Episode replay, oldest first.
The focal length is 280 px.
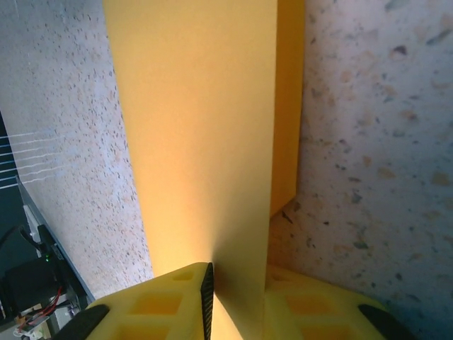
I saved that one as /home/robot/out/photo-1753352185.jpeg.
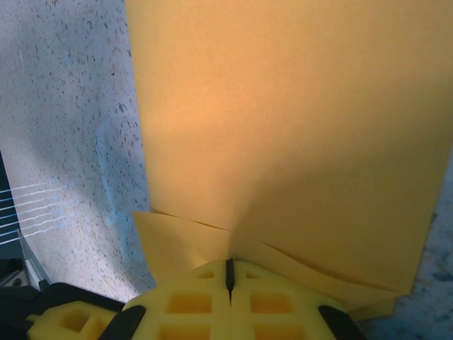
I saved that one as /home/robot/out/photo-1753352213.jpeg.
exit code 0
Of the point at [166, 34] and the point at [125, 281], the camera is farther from the point at [125, 281].
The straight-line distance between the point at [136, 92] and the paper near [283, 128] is 7.4 cm.
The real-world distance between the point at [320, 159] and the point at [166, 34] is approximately 6.8 cm.
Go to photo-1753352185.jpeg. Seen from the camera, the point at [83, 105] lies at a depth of 18.1 cm.
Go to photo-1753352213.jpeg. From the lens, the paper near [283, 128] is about 6.9 cm away.
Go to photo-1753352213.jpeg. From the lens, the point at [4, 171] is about 54.1 cm away.
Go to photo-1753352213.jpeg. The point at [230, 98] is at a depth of 8.0 cm.
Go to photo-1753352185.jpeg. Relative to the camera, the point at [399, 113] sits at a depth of 5.3 cm.
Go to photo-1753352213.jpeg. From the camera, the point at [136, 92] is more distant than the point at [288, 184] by 4.5 cm.
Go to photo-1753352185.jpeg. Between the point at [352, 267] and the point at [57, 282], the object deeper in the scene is the point at [57, 282].
